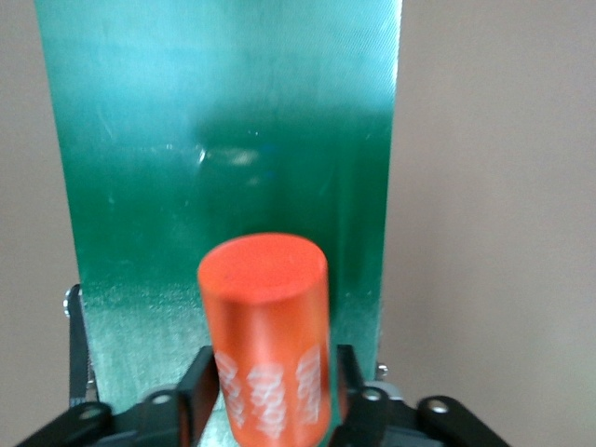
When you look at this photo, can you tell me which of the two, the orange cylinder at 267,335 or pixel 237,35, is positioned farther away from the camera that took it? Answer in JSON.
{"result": "pixel 237,35"}
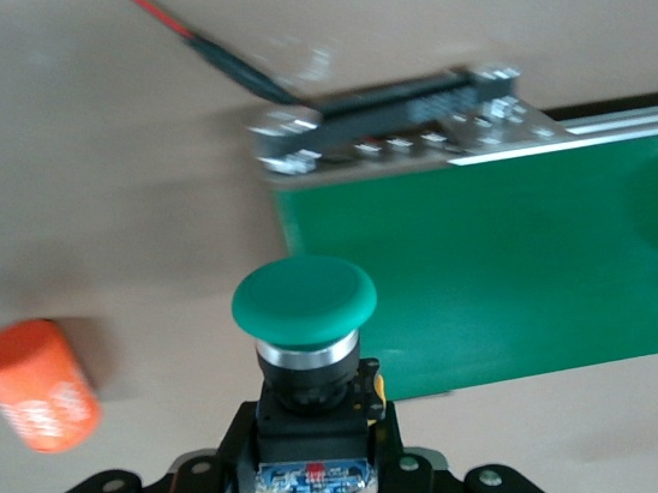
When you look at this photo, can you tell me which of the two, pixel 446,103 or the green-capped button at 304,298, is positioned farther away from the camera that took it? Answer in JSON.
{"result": "pixel 446,103"}
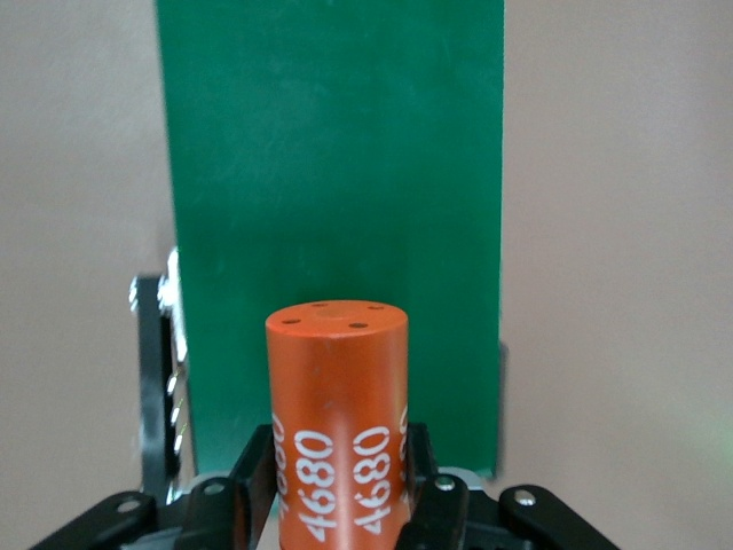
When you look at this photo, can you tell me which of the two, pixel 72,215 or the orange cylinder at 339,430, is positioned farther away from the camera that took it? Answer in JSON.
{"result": "pixel 72,215"}
